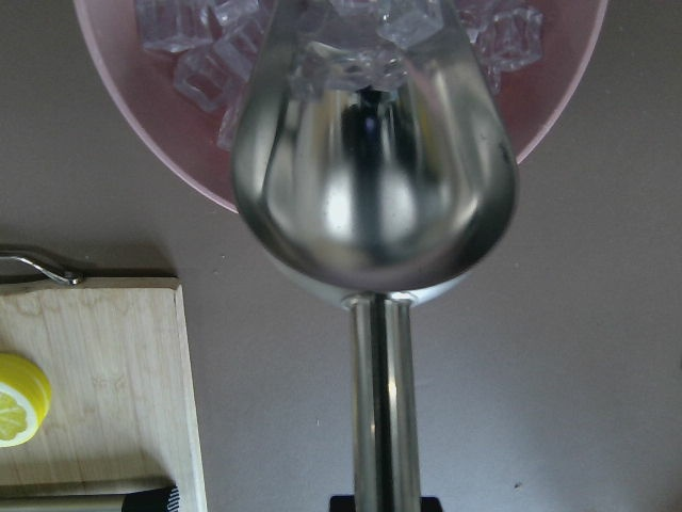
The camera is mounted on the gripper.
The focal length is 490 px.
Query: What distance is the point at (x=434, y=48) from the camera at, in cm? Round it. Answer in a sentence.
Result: In camera coordinates, the point at (x=434, y=48) has a depth of 12 centimeters.
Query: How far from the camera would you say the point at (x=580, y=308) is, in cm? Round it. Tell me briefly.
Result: The camera depth at the point at (x=580, y=308) is 36 centimeters.
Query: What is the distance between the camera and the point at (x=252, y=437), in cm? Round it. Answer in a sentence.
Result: From where the picture was taken, the point at (x=252, y=437) is about 39 centimeters away.
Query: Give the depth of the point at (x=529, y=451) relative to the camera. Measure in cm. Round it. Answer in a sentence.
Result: From where the picture was taken, the point at (x=529, y=451) is about 42 centimeters away.
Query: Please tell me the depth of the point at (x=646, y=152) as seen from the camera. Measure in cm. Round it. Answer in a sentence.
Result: Relative to the camera, the point at (x=646, y=152) sits at a depth of 32 centimeters.
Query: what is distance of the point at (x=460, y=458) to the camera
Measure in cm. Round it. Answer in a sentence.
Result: From the viewpoint of this photo, the point at (x=460, y=458) is 42 centimeters away.
